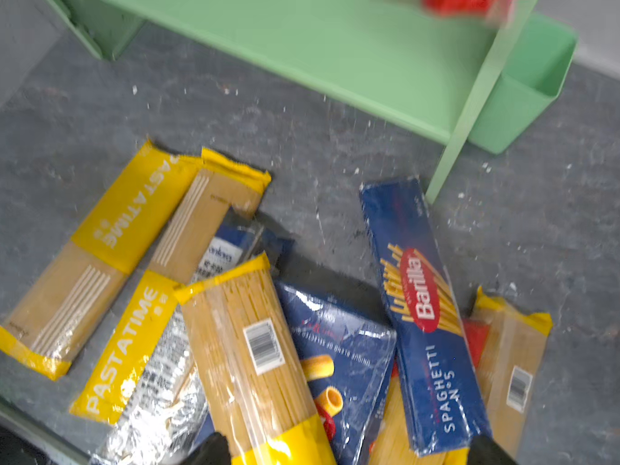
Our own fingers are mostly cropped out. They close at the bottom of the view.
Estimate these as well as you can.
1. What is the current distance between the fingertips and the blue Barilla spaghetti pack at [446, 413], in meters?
0.198 m
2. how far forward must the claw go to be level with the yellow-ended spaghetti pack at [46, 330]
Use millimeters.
198 mm
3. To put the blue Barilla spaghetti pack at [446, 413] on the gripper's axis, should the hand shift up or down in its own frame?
down
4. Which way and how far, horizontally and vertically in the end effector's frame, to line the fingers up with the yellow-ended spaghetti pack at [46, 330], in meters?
0.326 m left and 0.107 m down
